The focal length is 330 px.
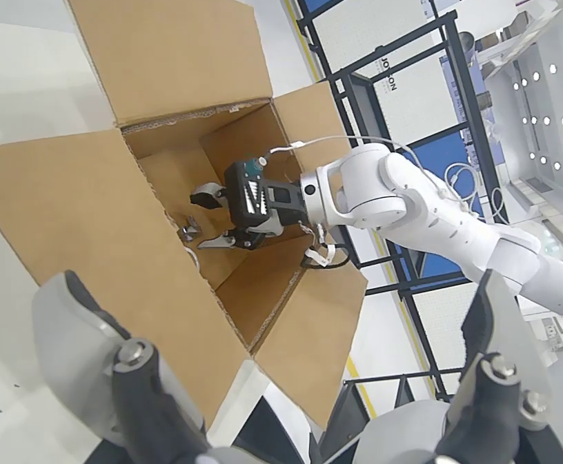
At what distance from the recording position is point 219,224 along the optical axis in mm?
578

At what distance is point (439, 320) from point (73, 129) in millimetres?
3557

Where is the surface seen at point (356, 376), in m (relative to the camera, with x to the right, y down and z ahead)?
(0.520, 1.013, 2.206)

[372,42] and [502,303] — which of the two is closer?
[502,303]

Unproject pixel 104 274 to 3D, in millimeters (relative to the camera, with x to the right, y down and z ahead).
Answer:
(-108, 26, 212)

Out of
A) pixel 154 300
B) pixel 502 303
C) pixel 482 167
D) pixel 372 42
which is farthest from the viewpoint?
pixel 372 42

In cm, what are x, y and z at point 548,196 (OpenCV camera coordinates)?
(454.8, -64.9, 510.3)

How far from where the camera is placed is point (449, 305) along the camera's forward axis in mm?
3146

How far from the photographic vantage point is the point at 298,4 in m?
3.111

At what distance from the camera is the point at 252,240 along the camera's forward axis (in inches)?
18.39

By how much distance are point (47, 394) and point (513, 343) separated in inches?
15.08

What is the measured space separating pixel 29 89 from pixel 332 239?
1.301ft

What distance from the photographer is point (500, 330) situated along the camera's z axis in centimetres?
8.7

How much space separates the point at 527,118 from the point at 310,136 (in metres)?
6.508

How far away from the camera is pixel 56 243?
0.193 meters

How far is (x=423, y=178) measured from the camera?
16.30 inches

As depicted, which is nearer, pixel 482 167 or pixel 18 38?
pixel 18 38

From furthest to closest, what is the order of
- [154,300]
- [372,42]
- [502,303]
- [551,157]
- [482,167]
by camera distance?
1. [551,157]
2. [372,42]
3. [482,167]
4. [154,300]
5. [502,303]

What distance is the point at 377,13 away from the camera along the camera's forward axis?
2834 millimetres

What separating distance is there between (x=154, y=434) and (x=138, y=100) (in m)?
0.278

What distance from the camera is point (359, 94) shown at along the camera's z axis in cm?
116.1

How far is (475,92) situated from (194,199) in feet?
2.966

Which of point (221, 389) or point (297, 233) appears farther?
point (297, 233)
